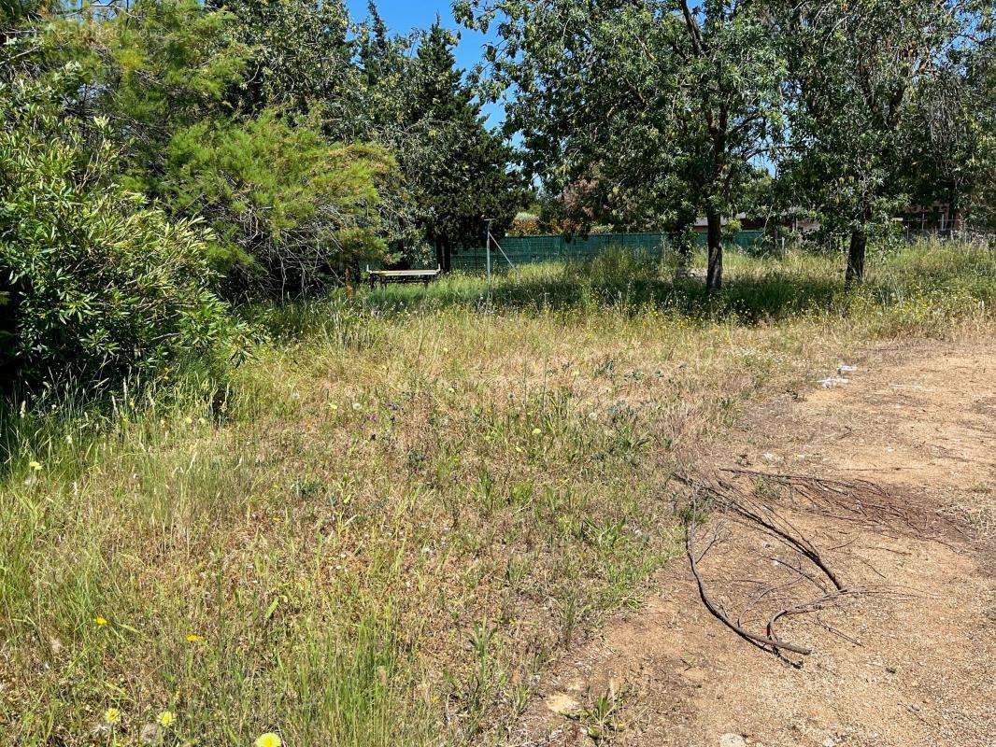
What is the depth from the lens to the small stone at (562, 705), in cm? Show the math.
Opposite edges: (546, 700), (579, 708)
Actual span across the view: about 12.6 cm
Apparent span = sqrt((579 - 546)^2 + (708 - 700)^2) = 34 px
Focal length: about 720 px
Distance from the camera = focal length * actual span / apparent span = 720 * 12.6 / 34 = 266.8 cm
